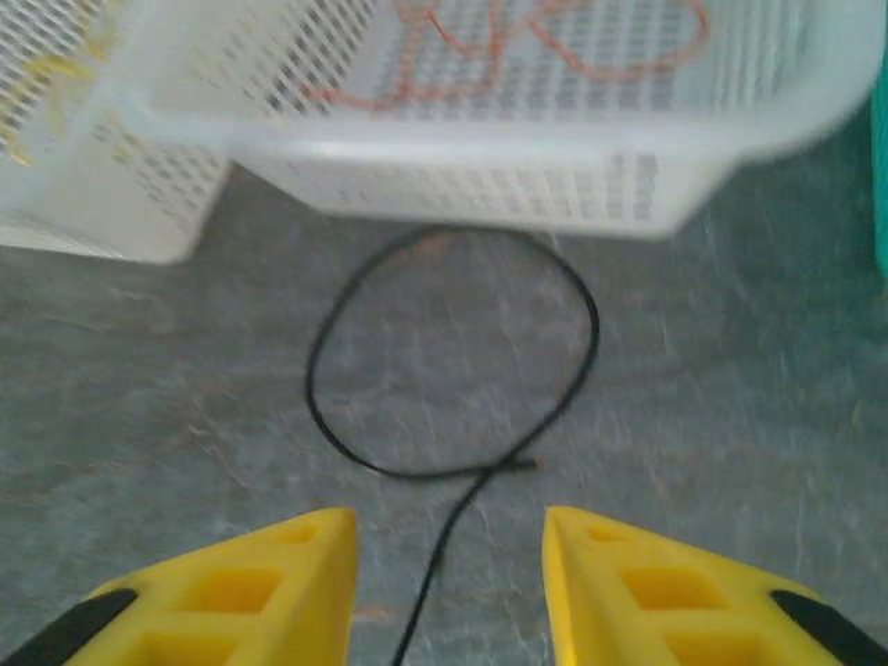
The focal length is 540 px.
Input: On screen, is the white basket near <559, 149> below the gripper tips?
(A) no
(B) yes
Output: A
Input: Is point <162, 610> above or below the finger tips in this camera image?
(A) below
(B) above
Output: A
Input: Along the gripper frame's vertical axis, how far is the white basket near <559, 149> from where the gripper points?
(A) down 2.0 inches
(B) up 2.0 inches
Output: B
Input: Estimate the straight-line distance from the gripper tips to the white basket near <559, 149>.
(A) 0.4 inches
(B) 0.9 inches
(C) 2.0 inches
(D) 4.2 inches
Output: D
